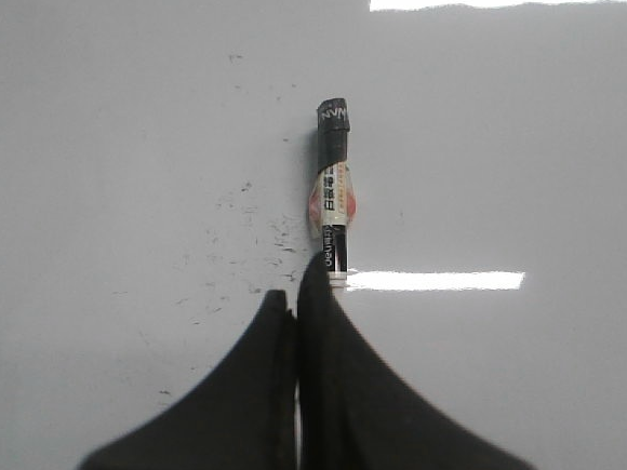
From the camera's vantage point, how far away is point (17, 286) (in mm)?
334

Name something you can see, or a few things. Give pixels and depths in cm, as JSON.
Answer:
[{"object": "board", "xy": [84, 134], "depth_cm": 34.7}, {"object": "marker", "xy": [332, 191], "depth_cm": 31.8}]

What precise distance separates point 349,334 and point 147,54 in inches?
12.44

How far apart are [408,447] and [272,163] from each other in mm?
294

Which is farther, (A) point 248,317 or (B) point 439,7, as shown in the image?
(B) point 439,7

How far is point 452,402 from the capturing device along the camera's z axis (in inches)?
12.86

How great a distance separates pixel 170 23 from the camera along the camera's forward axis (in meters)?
0.358

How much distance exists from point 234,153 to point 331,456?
0.954ft

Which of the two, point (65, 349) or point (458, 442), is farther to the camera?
point (65, 349)

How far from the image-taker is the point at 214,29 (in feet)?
1.174

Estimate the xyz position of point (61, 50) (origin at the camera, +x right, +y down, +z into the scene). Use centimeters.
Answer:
(-17.3, -12.6, 35.5)

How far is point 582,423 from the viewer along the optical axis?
0.327m

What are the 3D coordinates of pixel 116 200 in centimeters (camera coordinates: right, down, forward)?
(-12.8, -2.2, 34.2)

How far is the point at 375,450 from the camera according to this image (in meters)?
0.063

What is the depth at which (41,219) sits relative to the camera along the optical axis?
0.340 m

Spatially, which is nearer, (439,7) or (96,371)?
(96,371)

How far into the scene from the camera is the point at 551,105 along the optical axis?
1.157ft

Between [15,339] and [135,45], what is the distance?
8.08 inches
